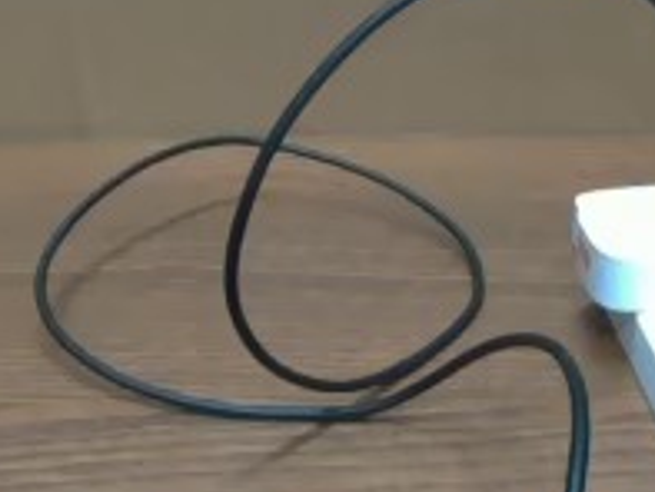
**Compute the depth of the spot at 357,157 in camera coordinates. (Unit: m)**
0.60 m

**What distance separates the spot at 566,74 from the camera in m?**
0.61 m

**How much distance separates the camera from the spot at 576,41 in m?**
0.60 m

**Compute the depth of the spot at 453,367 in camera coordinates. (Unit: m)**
0.42 m

